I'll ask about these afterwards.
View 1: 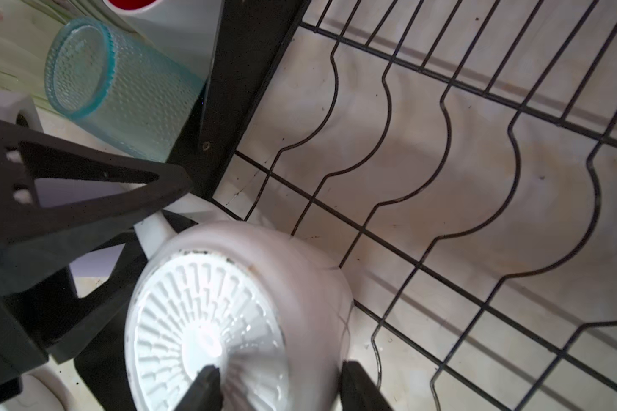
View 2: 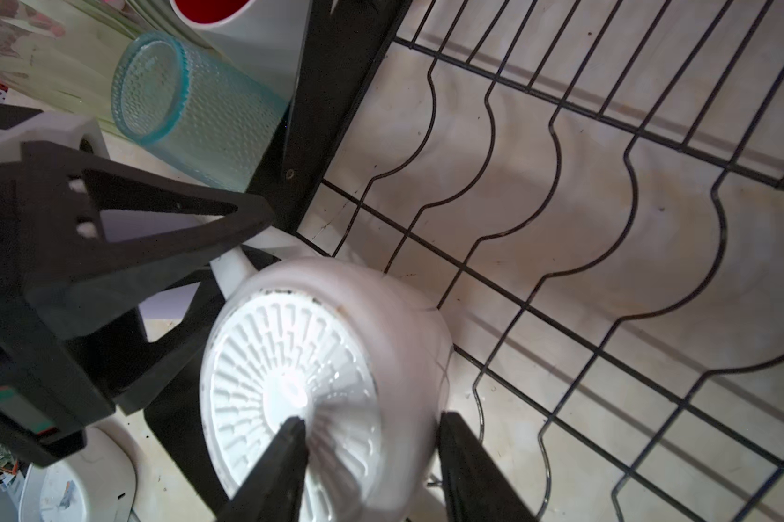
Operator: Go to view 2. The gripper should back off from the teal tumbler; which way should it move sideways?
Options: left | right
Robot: right
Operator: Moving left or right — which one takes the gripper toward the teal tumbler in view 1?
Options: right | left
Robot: left
